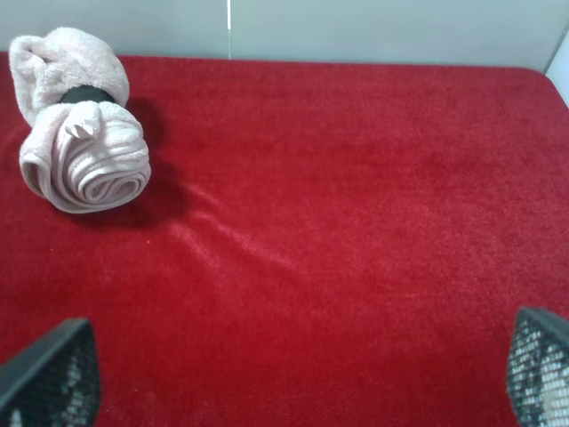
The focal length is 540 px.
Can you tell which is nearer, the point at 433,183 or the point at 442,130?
the point at 433,183

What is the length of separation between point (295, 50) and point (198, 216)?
29.6cm

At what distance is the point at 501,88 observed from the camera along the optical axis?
26.04 inches

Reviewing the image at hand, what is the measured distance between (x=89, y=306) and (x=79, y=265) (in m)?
0.041

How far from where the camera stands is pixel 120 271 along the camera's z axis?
0.443m

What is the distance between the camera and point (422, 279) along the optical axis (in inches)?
18.23

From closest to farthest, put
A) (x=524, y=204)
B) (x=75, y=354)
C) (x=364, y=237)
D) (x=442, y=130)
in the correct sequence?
(x=75, y=354) → (x=364, y=237) → (x=524, y=204) → (x=442, y=130)

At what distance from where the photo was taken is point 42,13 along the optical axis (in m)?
0.629

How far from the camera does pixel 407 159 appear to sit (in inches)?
22.08

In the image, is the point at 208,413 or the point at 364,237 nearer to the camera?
the point at 208,413

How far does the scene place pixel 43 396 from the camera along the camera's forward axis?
88 mm

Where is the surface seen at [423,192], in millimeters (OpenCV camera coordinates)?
(134, -21, 532)

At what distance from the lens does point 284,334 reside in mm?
419

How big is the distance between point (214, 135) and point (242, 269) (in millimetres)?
172

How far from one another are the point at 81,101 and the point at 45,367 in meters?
0.425

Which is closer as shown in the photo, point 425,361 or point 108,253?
point 425,361

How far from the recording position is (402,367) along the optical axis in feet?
1.342

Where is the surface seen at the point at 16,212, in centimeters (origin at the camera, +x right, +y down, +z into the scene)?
(-23.4, -0.2, 47.5)

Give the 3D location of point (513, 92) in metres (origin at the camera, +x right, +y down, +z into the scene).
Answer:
(0.273, -0.147, 0.658)

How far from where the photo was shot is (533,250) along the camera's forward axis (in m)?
0.496

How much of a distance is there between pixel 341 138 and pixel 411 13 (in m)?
0.198

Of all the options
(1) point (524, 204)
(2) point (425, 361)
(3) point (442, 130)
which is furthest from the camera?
(3) point (442, 130)

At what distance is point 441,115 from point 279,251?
274 mm
